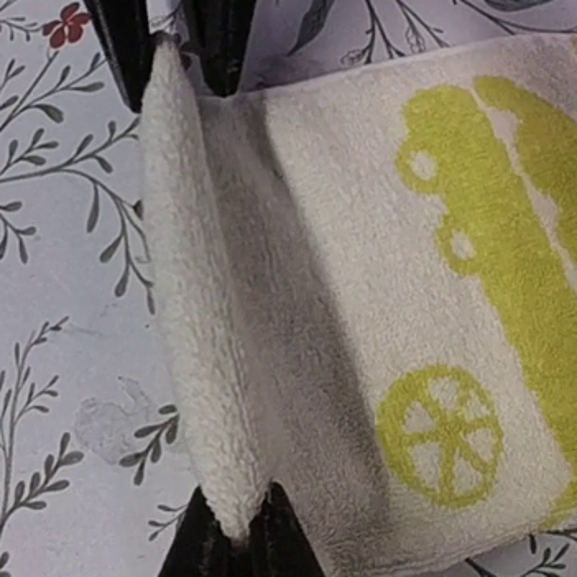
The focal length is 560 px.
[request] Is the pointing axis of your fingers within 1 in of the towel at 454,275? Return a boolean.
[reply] False
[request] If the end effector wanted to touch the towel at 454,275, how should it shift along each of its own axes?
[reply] Right: 2.0 in, then up: 0.8 in, then forward: 1.8 in
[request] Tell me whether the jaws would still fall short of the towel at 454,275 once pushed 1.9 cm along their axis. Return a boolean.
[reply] True
